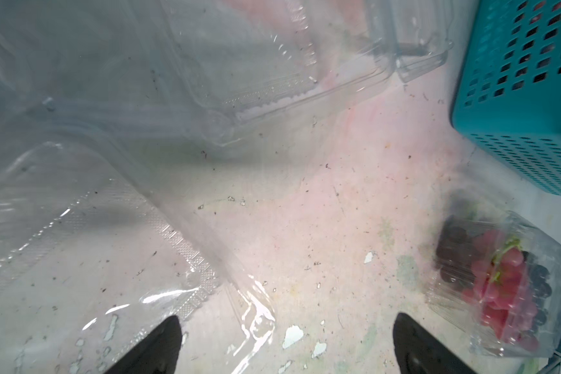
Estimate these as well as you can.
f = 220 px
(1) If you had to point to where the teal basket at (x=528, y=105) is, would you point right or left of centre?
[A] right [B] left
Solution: A
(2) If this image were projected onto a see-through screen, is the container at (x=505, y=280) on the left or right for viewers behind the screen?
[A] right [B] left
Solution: B
